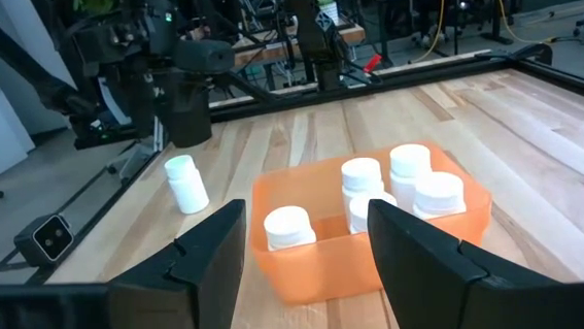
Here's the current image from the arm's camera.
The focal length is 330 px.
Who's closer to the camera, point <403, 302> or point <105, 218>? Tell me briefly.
Depth-wise, of point <403, 302> and point <105, 218>, the nearer is point <403, 302>.
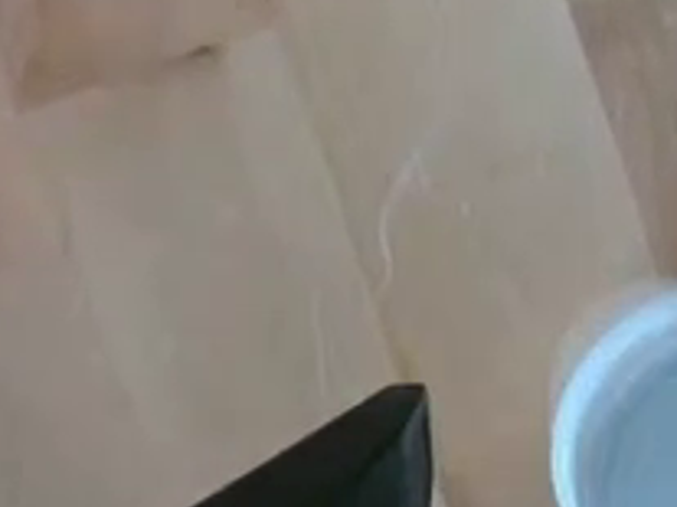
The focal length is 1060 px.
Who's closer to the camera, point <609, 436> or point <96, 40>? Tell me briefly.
Depth-wise, of point <609, 436> and point <96, 40>, the nearer is point <609, 436>.
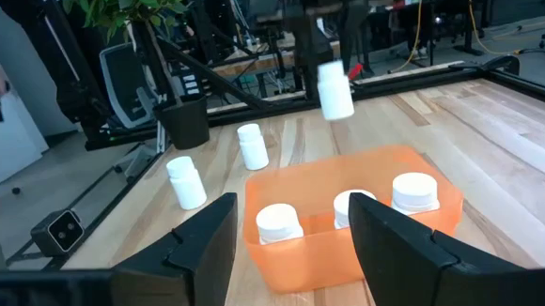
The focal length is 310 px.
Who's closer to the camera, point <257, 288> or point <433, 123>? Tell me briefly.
Depth-wise, of point <257, 288> and point <433, 123>, the nearer is point <257, 288>.
